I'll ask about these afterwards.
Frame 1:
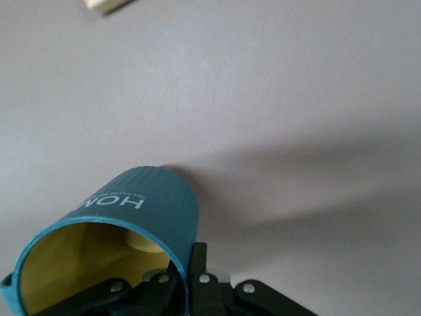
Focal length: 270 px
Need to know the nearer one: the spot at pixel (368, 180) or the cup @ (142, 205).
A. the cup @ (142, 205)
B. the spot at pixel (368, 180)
A
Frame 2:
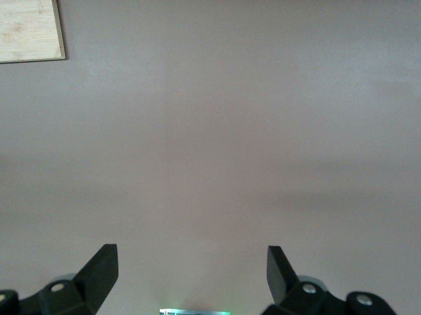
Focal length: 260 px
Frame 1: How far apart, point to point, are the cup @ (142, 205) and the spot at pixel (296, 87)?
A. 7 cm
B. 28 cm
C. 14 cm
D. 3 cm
C
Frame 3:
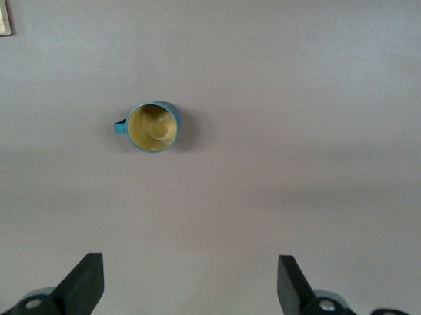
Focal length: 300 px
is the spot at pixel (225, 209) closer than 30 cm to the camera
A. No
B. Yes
A
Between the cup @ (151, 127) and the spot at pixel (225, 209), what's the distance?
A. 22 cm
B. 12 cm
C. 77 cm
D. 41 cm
A
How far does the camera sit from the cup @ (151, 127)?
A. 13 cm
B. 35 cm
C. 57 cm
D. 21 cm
C
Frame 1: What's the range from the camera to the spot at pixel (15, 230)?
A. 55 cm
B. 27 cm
B
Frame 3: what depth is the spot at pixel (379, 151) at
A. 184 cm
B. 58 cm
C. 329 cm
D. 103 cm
B
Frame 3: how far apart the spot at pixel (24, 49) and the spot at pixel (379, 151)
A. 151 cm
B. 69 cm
B
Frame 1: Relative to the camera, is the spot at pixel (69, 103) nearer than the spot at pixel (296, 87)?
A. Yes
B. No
B
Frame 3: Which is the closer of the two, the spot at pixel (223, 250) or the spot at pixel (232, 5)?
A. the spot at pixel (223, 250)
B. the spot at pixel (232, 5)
B
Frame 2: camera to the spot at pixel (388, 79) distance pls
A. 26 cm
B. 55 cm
B
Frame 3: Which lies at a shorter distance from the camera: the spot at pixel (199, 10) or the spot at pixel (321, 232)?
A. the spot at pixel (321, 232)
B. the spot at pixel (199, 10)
B
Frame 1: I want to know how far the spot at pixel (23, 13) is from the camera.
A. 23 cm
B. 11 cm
A
